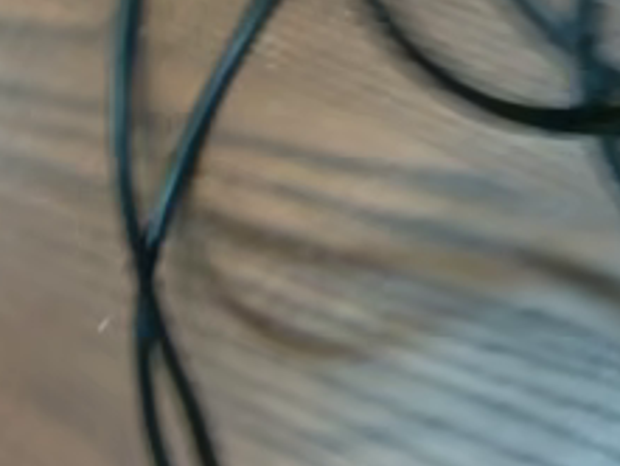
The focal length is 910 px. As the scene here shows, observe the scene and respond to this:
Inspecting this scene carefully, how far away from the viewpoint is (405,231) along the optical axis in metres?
0.199

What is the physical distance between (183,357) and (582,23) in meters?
0.135

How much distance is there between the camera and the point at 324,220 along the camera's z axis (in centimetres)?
21.0

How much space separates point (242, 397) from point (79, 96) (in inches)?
3.47

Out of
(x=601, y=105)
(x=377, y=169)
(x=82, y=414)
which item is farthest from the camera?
(x=82, y=414)

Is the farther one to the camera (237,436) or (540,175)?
(237,436)

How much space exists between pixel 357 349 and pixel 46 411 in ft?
0.366

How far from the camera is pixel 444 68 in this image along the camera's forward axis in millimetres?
184

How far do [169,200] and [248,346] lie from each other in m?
0.041

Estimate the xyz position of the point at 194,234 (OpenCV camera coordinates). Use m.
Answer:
(-0.028, 0.000, 0.232)

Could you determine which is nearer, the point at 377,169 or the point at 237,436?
the point at 377,169

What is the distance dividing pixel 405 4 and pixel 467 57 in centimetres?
1.7

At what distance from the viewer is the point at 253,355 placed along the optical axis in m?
0.231

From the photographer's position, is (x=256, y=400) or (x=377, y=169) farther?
(x=256, y=400)

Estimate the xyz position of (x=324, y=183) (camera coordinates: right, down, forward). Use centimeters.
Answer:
(0.4, -1.1, 20.7)

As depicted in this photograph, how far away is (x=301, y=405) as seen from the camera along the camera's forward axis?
0.743 ft

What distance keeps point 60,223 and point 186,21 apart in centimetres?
7.3

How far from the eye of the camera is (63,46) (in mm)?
241

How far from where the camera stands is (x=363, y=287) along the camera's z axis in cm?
20.8

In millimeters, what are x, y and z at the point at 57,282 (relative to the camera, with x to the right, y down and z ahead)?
(-70, 13, 263)

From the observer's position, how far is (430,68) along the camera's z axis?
0.186 metres

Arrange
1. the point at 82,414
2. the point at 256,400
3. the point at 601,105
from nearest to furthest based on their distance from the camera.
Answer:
the point at 601,105 < the point at 256,400 < the point at 82,414

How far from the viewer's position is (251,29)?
0.681ft
